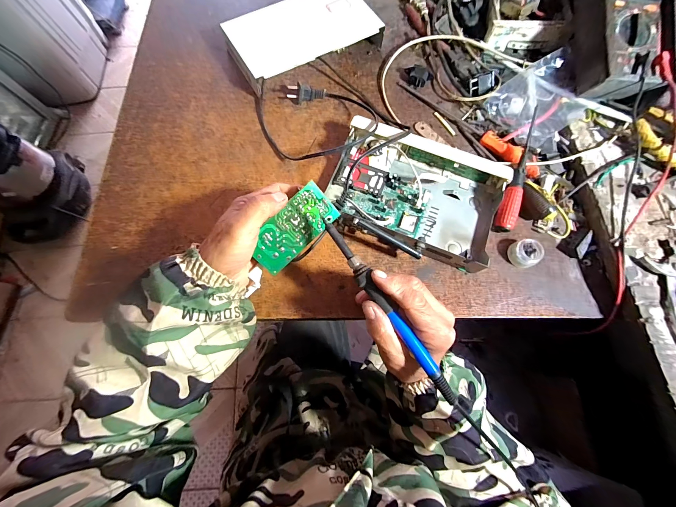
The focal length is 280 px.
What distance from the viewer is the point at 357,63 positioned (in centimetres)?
46.6

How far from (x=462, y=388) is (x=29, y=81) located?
2040 mm

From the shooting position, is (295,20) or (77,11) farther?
(77,11)

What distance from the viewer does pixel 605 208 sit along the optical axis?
36.3 centimetres

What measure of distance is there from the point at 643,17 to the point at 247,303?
0.648 meters

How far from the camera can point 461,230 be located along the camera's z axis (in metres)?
0.377

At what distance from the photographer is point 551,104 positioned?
16.55 inches

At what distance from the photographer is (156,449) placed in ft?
0.985

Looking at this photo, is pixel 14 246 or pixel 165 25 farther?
pixel 14 246

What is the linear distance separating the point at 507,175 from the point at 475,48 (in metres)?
0.259

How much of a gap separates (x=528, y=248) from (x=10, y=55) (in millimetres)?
2020

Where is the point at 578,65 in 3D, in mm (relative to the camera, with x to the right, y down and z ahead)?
(347, -271, 410)

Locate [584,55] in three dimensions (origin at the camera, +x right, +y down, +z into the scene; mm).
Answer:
(347, -278, 399)

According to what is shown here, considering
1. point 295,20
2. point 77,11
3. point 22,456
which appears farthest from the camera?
point 77,11

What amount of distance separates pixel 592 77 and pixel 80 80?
2031 millimetres

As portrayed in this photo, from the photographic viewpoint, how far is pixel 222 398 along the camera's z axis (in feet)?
3.448

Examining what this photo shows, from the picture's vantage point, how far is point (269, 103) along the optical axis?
436 millimetres

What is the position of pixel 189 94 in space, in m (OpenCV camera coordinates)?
(-0.228, -0.244, 0.436)

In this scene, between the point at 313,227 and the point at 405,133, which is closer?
the point at 313,227

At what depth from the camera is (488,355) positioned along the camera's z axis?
1.097 meters

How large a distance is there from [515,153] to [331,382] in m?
0.449

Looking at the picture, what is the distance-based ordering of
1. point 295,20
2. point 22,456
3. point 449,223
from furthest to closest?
point 295,20, point 449,223, point 22,456

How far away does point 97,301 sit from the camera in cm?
33.4
